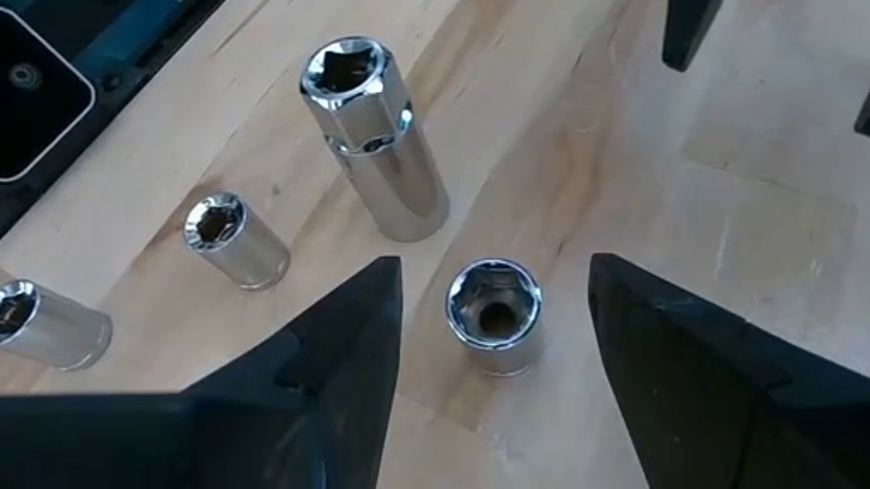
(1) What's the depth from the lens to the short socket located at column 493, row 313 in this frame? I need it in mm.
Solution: 120 millimetres
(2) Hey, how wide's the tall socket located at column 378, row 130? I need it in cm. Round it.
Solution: 2 centimetres
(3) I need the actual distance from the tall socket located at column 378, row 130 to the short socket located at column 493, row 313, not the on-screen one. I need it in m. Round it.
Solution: 0.05 metres
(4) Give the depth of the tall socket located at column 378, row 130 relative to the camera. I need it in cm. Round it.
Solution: 12 centimetres
